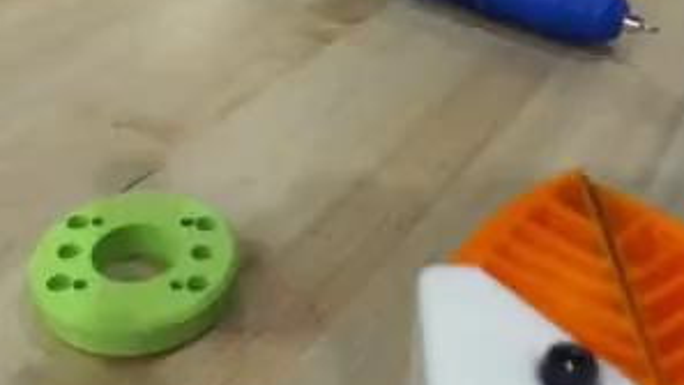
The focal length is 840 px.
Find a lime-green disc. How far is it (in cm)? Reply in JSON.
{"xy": [134, 261], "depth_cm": 39.3}
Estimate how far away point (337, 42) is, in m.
0.57
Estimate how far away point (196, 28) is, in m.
0.57
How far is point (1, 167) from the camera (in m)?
0.44
